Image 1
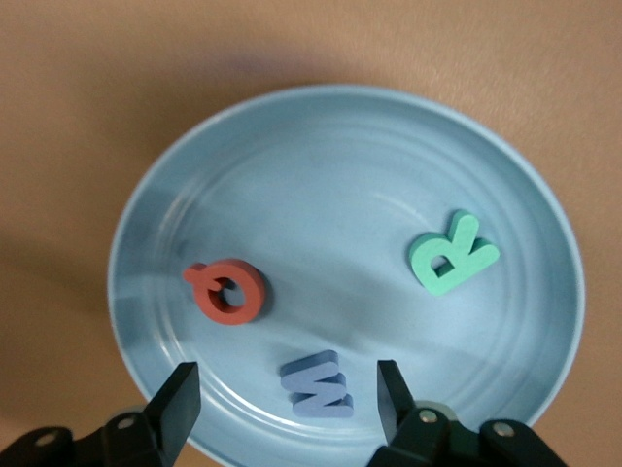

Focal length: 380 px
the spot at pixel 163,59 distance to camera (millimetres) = 150
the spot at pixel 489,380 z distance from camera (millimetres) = 179
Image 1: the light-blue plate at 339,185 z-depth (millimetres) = 158
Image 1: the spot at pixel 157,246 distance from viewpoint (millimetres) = 167
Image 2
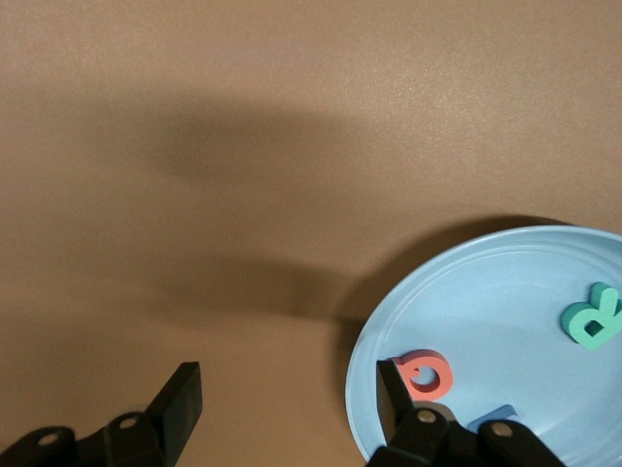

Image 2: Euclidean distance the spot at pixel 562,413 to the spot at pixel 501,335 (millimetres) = 70
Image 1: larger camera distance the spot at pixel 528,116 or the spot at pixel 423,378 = spot at pixel 423,378
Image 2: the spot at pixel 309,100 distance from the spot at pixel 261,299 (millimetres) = 116
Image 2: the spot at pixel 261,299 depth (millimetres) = 225
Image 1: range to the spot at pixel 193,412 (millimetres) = 144
